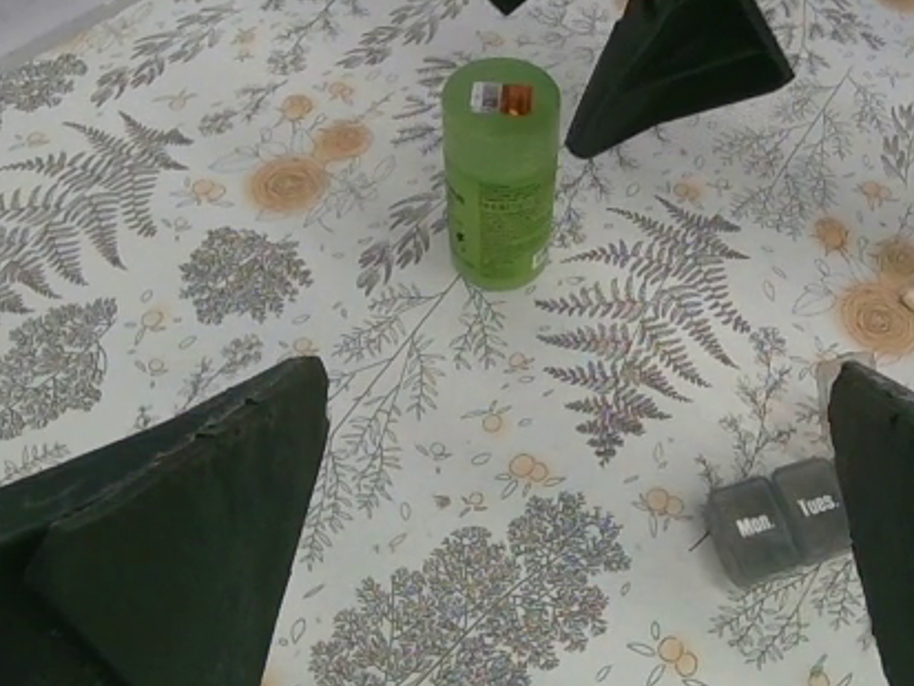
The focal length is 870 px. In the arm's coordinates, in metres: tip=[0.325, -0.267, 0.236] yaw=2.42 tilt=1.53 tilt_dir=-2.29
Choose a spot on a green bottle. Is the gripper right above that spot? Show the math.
Green bottle: at (499, 102)
Going straight down, the gripper lands at: (533, 684)
Error right in the picture ≈ -0.027 m
Error up in the picture ≈ 0.195 m
Picture right, in the arm's axes = (cos(yaw), sin(yaw)) = (cos(2.42), sin(2.42)) = (-0.751, 0.661)
Picture up, in the arm's axes = (-sin(yaw), cos(yaw)) = (-0.661, -0.751)
Move = error right × picture right + error up × picture up = -0.027 × (-0.751, 0.661) + 0.195 × (-0.661, -0.751) = (-0.109, -0.164) m
Goal = tip + move = (0.325, -0.267) + (-0.109, -0.164) = (0.216, -0.431) m
Distance to move = √((-0.109)² + (-0.164)²) = 0.197 m
Lined up (within 0.02 m)? 0.197 ≥ 0.02, so no
